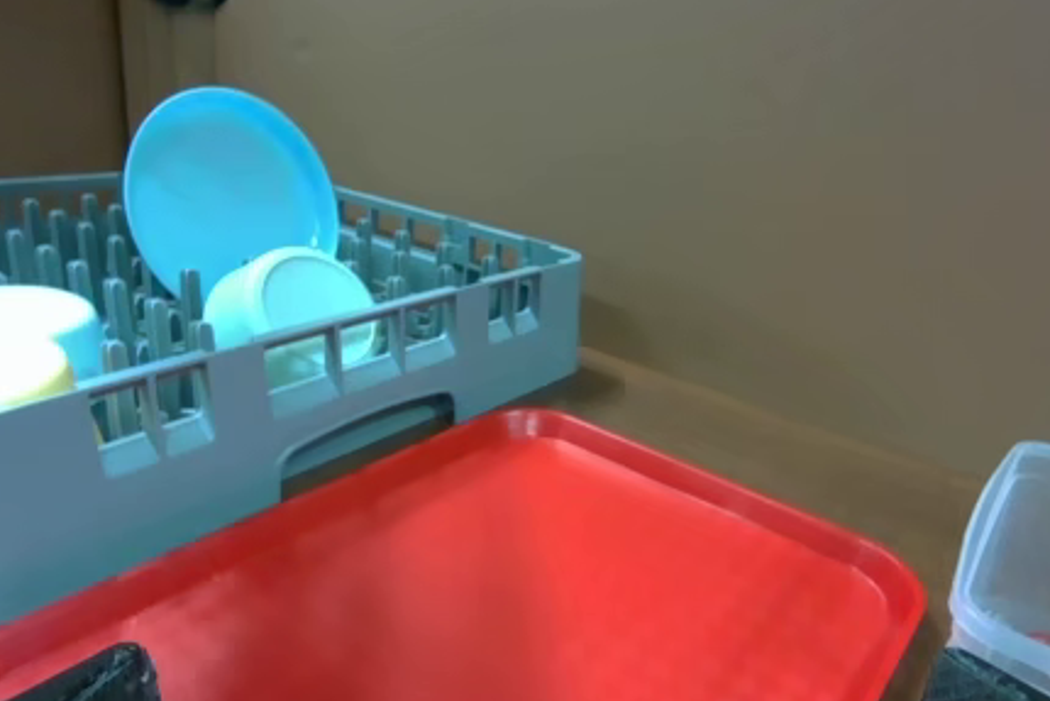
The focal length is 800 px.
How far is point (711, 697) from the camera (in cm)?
35.1
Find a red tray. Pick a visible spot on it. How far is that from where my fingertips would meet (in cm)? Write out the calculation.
Where the fingertips would meet: at (537, 684), depth ~ 9.5 cm
Red tray: at (528, 638), depth ~ 37.5 cm
Forward = object depth - fingertip depth = 37.5 - 9.5 = 28.0 cm
Right of the fingertips ~ -0.5 cm
Down from the fingertips ~ 8.2 cm
Total distance = sqrt(forward**2 + right**2 + down**2) = sqrt(28.0**2 + (-0.5)**2 + 8.2**2) = 29.2 cm
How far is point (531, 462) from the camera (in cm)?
53.0
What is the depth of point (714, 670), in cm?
36.5
